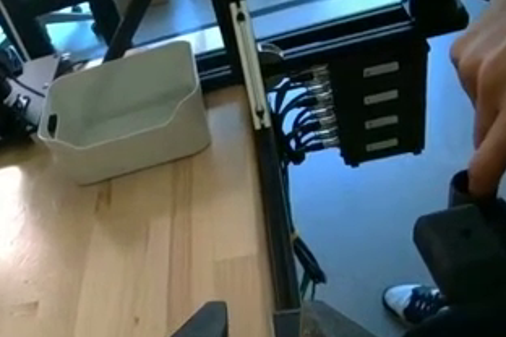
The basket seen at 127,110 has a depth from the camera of 711 millimeters.
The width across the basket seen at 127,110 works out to 196 millimeters.
